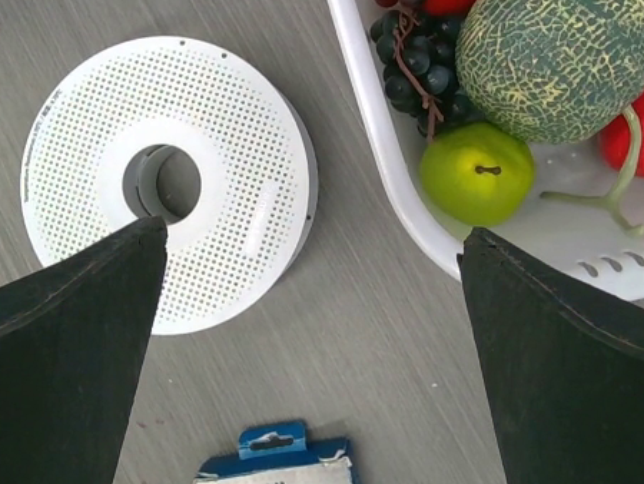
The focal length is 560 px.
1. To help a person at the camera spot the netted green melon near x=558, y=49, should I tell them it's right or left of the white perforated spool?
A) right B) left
A) right
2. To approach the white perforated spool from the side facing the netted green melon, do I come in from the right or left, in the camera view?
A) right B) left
A) right
